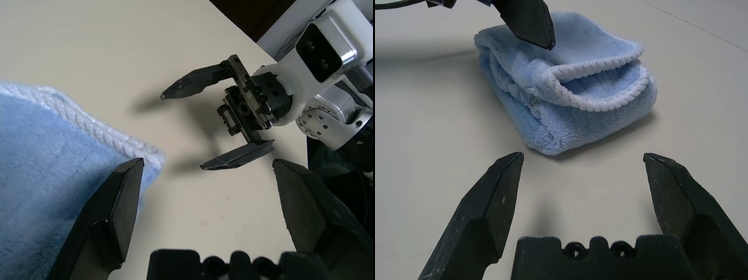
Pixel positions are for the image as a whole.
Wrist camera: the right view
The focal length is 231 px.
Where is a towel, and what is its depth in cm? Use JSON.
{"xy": [567, 105], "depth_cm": 15.9}
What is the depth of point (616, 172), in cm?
19.1
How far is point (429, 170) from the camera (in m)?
0.179
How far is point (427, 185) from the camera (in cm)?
17.0
